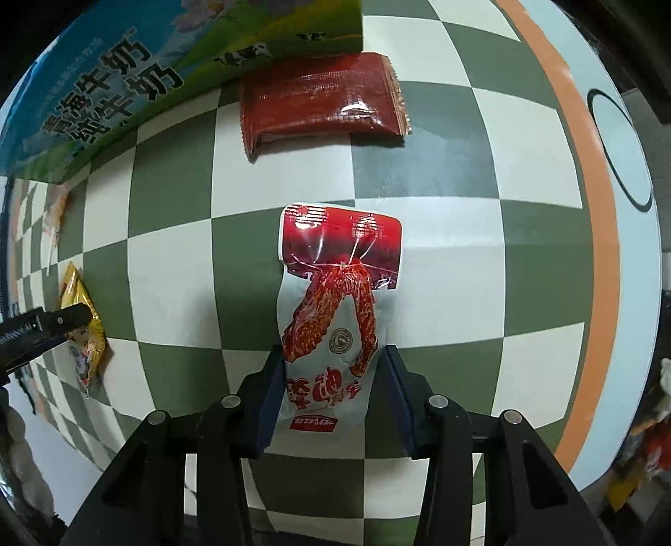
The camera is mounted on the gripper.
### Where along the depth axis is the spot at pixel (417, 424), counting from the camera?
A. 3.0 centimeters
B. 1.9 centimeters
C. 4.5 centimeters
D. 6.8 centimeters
D

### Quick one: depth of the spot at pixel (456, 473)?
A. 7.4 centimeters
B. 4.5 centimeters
B

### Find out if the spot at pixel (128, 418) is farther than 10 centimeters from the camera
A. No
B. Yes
B

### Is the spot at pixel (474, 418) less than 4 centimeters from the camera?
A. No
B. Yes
A

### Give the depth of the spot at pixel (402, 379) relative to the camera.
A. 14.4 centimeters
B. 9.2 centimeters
B

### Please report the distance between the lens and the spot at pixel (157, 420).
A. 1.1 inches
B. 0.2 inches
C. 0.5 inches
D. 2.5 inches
D

